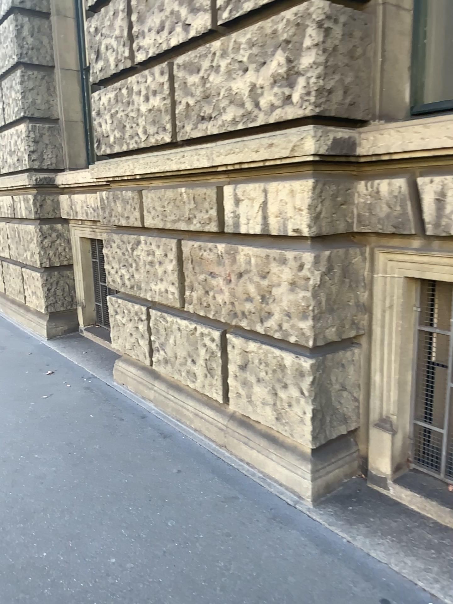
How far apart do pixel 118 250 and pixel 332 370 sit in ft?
6.34

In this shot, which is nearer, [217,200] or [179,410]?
[217,200]

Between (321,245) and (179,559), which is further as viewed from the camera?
(321,245)

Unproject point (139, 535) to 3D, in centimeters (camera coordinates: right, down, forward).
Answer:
(-40, 110, 229)

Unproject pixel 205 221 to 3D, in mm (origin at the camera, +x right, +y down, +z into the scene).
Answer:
(-114, -415, 2818)

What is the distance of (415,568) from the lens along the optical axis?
2018mm

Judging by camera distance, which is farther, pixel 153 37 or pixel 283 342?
pixel 153 37

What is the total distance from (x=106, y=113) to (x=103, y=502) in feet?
8.36

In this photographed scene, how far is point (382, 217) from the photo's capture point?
2.22 meters

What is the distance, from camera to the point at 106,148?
141 inches

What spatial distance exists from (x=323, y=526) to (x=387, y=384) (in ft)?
2.38

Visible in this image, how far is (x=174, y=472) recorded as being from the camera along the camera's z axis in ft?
9.22

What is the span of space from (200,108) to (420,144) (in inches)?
48.1

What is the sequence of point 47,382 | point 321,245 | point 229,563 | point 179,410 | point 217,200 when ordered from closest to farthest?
point 229,563 < point 321,245 < point 217,200 < point 179,410 < point 47,382

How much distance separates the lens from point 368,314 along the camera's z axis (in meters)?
2.43

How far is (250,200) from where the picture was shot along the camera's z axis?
8.14 ft

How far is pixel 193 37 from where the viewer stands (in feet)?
8.80

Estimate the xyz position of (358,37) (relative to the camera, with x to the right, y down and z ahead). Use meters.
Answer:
(0.59, -1.14, 2.21)

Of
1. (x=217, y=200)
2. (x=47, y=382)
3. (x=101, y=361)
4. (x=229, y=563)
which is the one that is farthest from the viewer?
(x=101, y=361)

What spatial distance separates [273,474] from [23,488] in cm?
135

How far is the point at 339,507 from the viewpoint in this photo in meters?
2.42

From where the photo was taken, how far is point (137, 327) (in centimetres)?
372

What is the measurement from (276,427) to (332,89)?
1.64 meters
